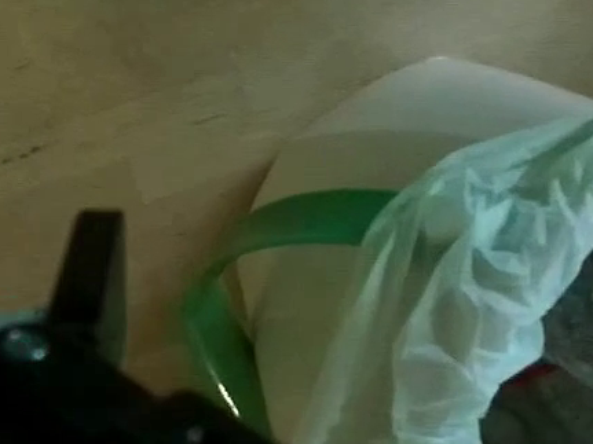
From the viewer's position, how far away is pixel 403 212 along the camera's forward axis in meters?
0.247

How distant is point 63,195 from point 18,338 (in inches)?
12.51

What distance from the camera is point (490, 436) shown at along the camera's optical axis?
0.306m

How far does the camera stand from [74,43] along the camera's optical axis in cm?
40.1

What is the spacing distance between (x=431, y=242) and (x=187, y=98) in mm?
205

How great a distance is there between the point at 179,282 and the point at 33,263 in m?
0.065

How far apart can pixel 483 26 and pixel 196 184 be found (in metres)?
0.142

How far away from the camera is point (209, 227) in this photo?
44.4 centimetres

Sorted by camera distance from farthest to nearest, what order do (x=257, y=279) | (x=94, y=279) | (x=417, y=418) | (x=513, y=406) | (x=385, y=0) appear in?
(x=385, y=0) > (x=257, y=279) > (x=513, y=406) > (x=417, y=418) > (x=94, y=279)

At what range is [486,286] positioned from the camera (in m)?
0.229

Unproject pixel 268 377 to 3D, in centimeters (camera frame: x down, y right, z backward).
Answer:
(5.1, -1.0, -34.0)

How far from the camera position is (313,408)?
0.246m

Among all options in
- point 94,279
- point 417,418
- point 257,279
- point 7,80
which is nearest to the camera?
point 94,279

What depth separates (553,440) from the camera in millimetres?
291

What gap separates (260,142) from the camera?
435 millimetres

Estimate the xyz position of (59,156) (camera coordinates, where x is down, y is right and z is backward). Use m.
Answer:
(-0.028, -0.100, -0.416)

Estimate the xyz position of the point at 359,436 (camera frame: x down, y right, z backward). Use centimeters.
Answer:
(4.9, 1.4, -23.8)

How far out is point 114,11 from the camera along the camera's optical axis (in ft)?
1.313

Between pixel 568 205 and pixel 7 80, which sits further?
pixel 7 80

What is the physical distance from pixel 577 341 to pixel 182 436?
0.191 m

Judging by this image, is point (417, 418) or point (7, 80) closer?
point (417, 418)

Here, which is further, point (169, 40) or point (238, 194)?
point (238, 194)

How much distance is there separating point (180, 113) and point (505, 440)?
194 mm
